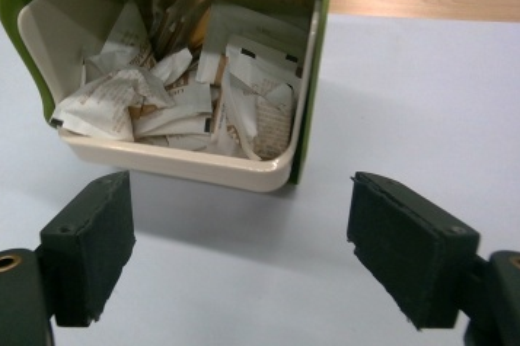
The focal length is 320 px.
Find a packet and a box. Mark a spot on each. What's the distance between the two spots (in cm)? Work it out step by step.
Packet: at (92, 114), depth ≈ 17.1 cm
Box: at (56, 25), depth ≈ 16.3 cm
Difference across the image ≈ 4.8 cm
Depth difference = 17.1 - 16.3 = 0.8 cm
Straight-line distance = √(difference across the image² + depth difference²) = √(4.8² + 0.8²) = 4.9 cm
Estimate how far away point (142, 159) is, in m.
0.164
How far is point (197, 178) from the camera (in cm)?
16.1
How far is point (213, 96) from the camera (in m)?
0.189
